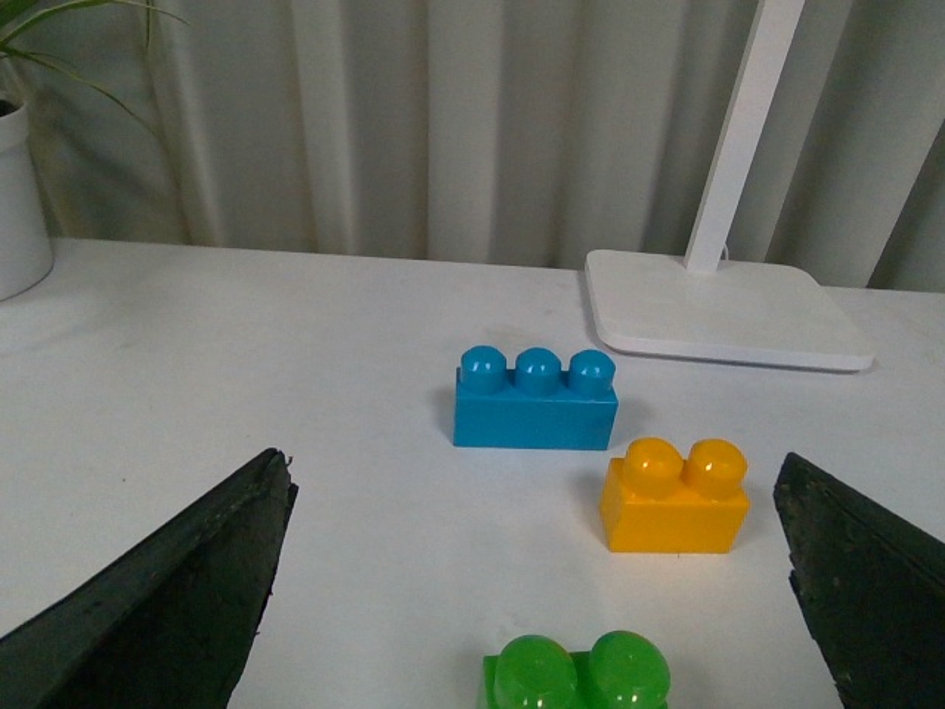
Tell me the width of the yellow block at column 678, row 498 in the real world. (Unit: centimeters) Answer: Best guess: 7.0 centimeters.
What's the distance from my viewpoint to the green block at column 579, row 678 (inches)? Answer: About 8.1 inches from the camera.
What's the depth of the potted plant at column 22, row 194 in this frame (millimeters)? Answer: 468 millimeters, roughly.
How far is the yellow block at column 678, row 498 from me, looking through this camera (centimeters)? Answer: It's 28.4 centimeters away.
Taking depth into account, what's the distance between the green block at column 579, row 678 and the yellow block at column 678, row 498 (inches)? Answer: I get 4.3 inches.
